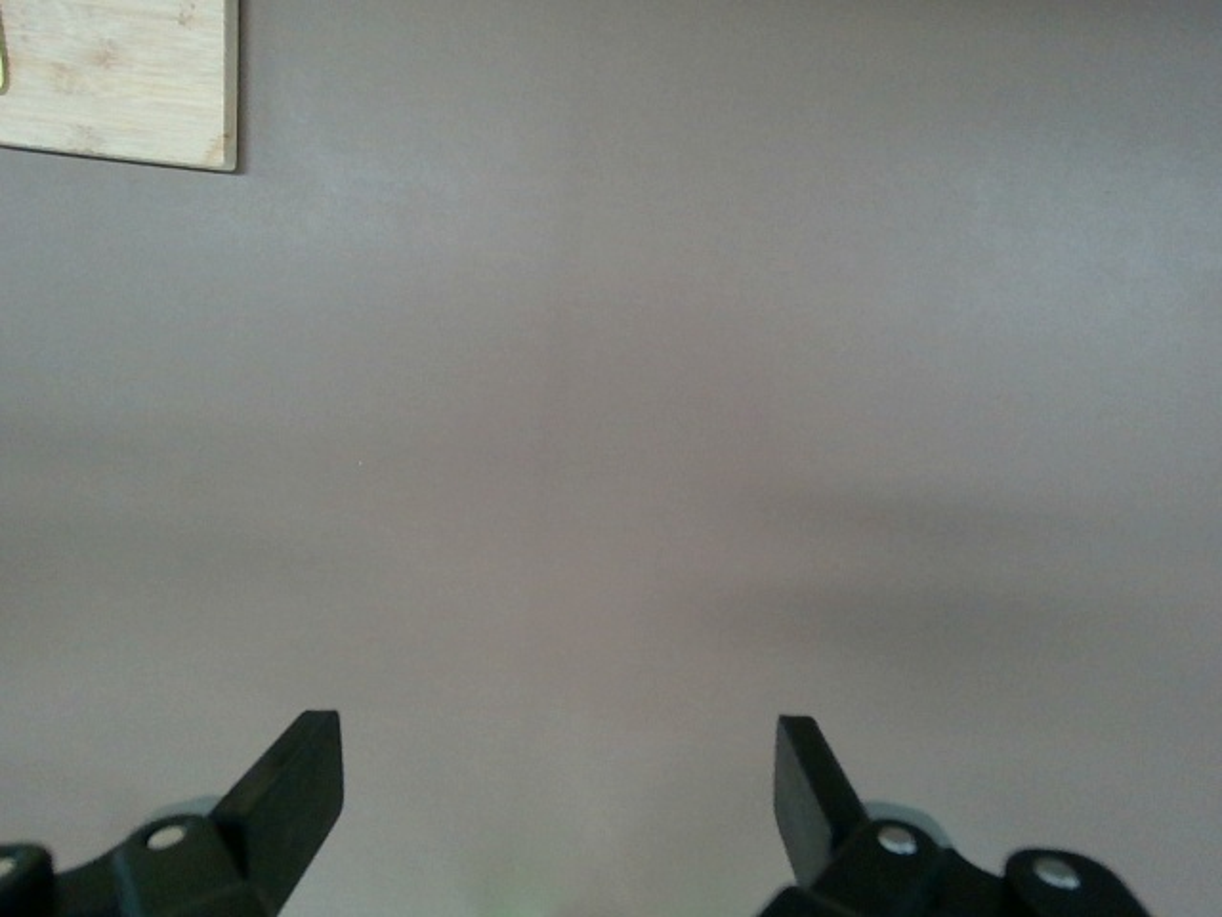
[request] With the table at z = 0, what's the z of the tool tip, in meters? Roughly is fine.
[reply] 0.40 m
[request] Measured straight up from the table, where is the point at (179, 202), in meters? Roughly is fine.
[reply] 0.00 m
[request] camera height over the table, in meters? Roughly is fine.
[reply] 0.55 m
